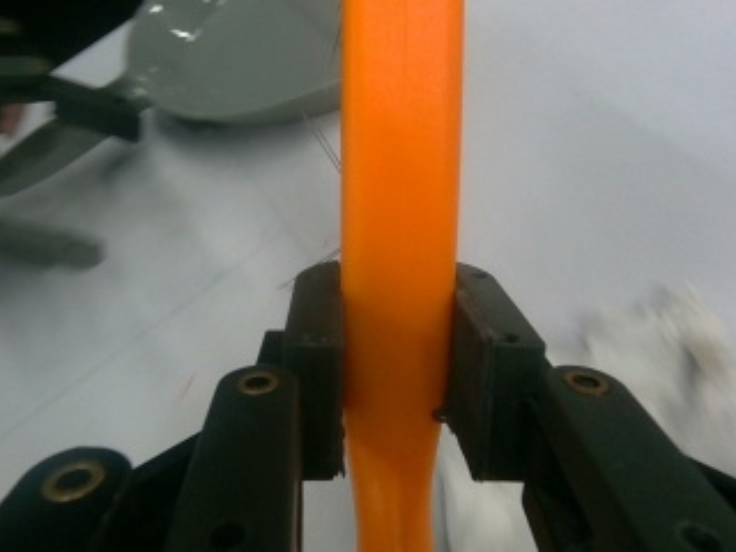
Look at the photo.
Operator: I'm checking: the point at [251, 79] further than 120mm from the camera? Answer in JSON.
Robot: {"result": true}
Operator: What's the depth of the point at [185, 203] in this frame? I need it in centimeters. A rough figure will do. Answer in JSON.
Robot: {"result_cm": 27}
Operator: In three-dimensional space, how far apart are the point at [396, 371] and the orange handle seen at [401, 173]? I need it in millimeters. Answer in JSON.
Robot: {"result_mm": 36}
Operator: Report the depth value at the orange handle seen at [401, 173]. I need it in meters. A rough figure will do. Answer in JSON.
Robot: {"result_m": 0.09}
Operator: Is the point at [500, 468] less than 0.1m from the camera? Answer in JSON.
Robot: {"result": true}
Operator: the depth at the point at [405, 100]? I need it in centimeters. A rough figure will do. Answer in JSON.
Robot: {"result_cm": 9}
